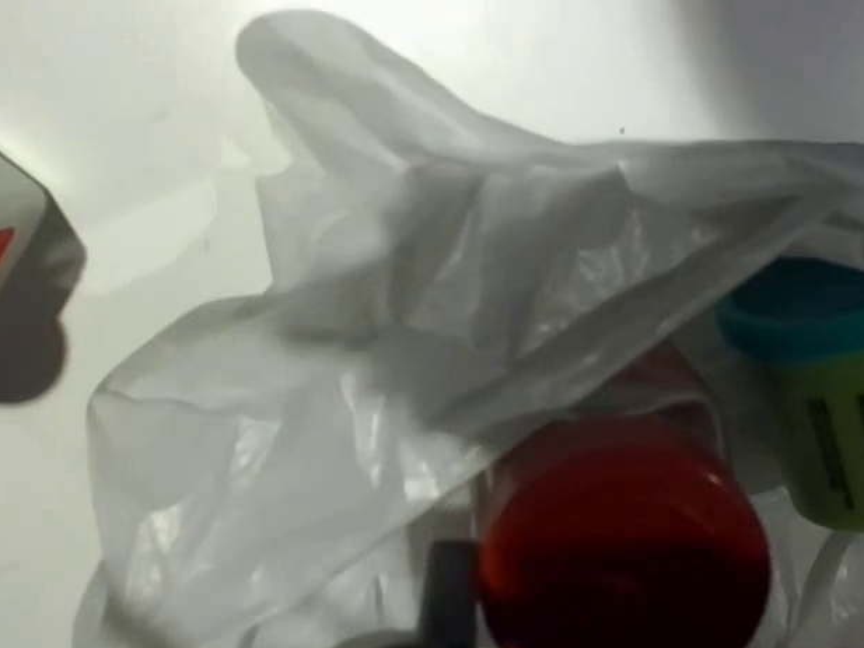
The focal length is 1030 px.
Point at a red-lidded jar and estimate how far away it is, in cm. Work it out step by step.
Location: (625, 568)
Endpoints: (480, 585), (766, 538)
Span in pixels = √((766 - 480)² + (585 - 538)²) = 290 px
Real span ≈ 4.2 cm
Distance from the camera = focal length × real span / span in pixels = 1030 × 4.2 / 290 = 14.9 cm
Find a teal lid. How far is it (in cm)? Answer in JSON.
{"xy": [842, 319], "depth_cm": 20.0}
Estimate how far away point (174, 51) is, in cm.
23.0
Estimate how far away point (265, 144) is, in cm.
23.6
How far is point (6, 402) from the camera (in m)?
0.26
